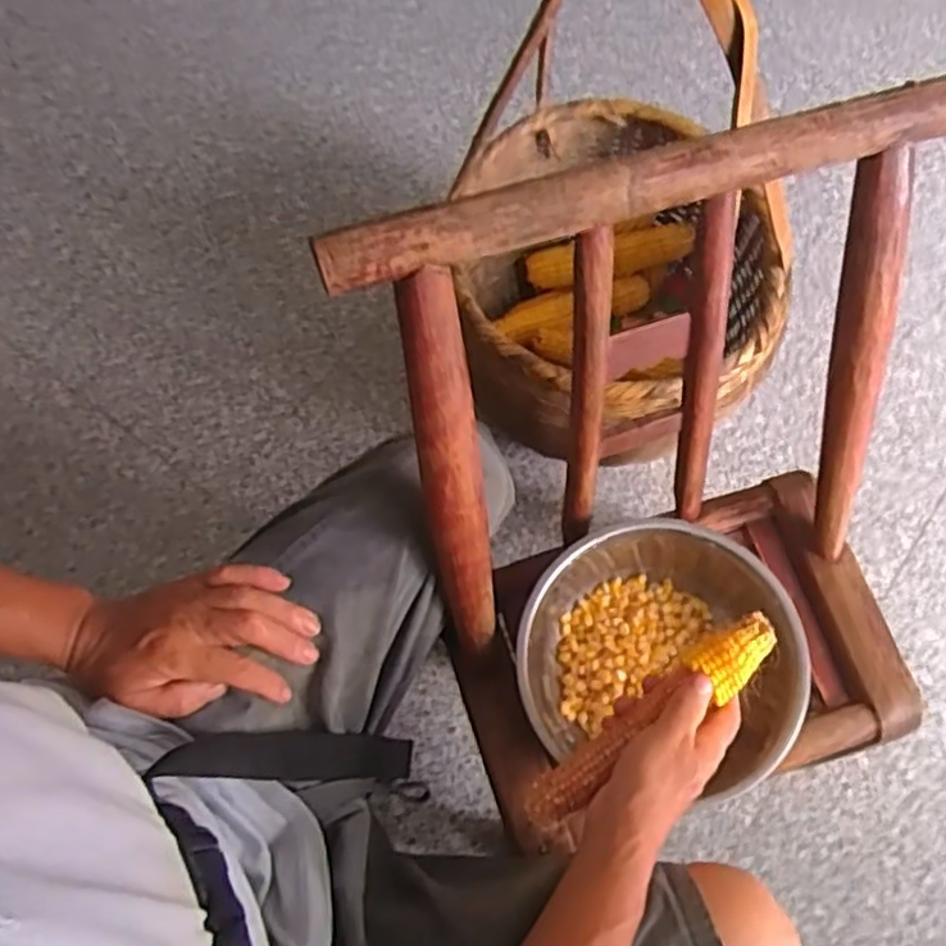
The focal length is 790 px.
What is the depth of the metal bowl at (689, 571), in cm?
65.8
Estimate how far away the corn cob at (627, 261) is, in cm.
102.1
